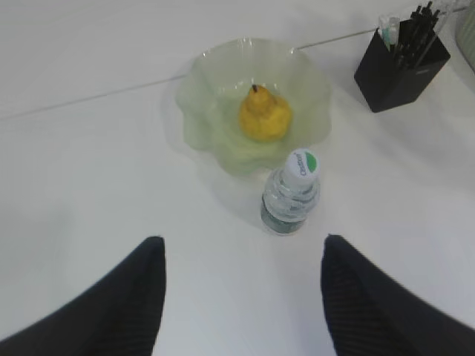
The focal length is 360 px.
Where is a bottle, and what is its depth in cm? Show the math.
Pixel: (291, 194)
Opposite edges: (269, 175), (314, 206)
Size in pixels = √((314 - 269)² + (206 - 175)²) = 55 px
Real size ≈ 5.8 cm
Distance from the camera = focal length × real size / size in pixels = 360 × 5.8 / 55 = 38.0 cm
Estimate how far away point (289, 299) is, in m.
0.459
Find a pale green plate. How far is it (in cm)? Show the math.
Pixel: (215, 87)
Opposite edges: (184, 118), (330, 88)
Size in pixels = √((330 - 184)² + (118 - 88)²) = 149 px
Real size ≈ 20.7 cm
Distance from the camera = focal length × real size / size in pixels = 360 × 20.7 / 149 = 50.0 cm
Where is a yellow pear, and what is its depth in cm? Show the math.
Pixel: (266, 113)
Opposite edges: (242, 103), (286, 130)
Size in pixels = √((286 - 242)² + (130 - 103)²) = 52 px
Real size ≈ 7.3 cm
Distance from the camera = focal length × real size / size in pixels = 360 × 7.3 / 52 = 50.5 cm
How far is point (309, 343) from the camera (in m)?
0.439
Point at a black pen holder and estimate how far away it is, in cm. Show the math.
Pixel: (388, 87)
Opposite edges: (369, 45), (423, 89)
Size in pixels = √((423 - 369)² + (89 - 45)²) = 70 px
Real size ≈ 10.4 cm
Distance from the camera = focal length × real size / size in pixels = 360 × 10.4 / 70 = 53.5 cm
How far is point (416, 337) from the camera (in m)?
0.067
